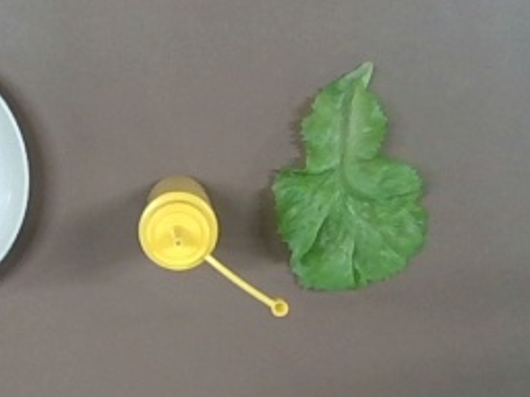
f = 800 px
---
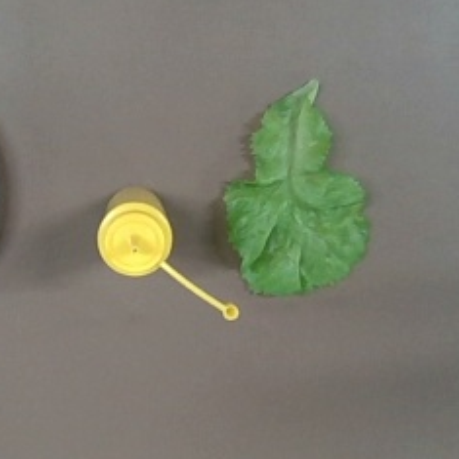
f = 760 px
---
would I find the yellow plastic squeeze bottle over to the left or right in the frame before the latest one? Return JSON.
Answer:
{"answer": "left"}
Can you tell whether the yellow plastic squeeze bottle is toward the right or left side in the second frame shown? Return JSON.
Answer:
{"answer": "left"}
